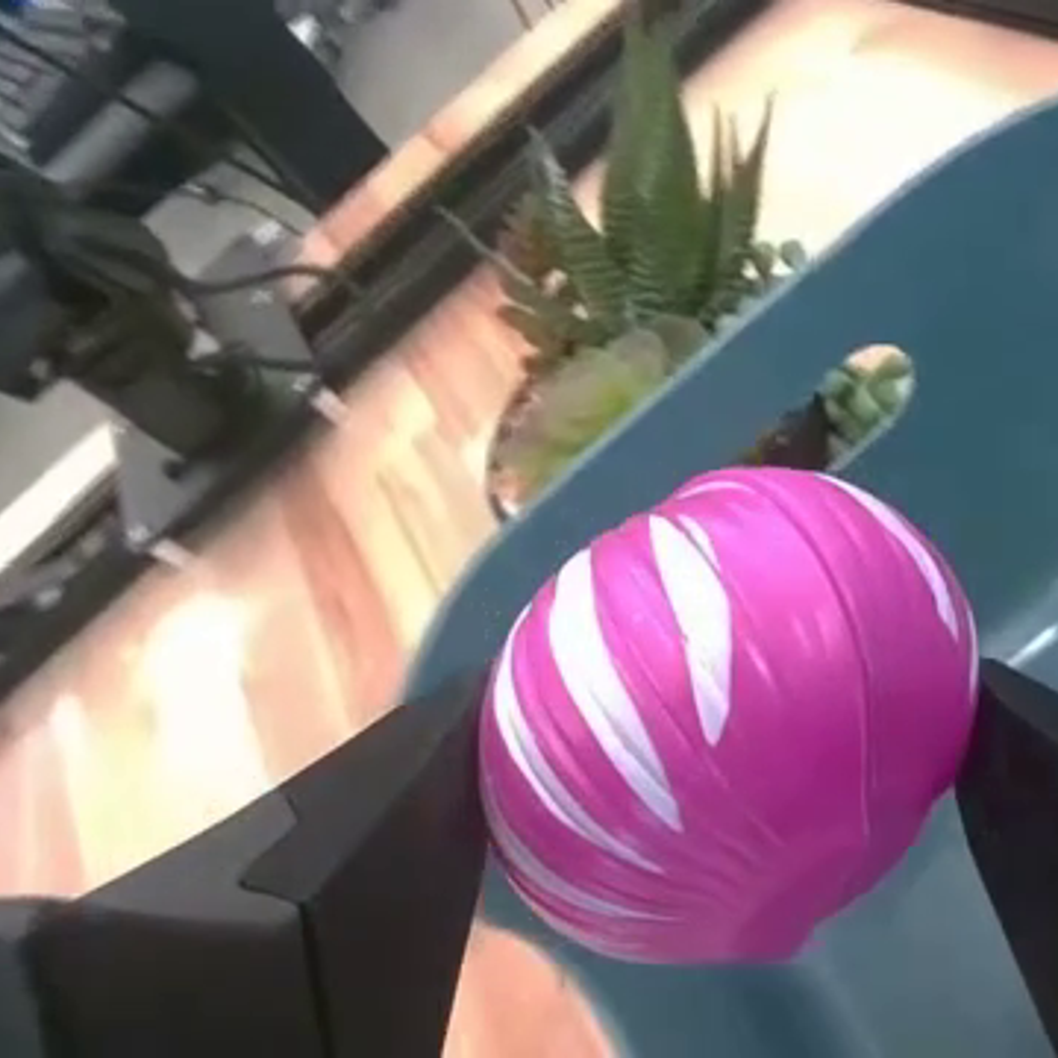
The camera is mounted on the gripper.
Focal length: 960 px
Tell me the width of the magenta striped ball in the real world.
=> I'd say 5.1cm.
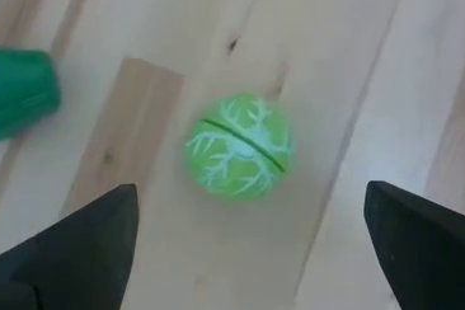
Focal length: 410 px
Tell me the width of the light green ball in the real world.
=> I'd say 4.7cm.
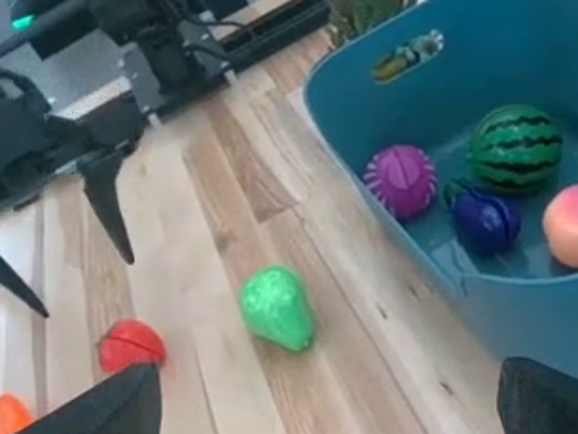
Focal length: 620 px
Tell me the width of the watermelon in the real world.
=> I'd say 6.1cm.
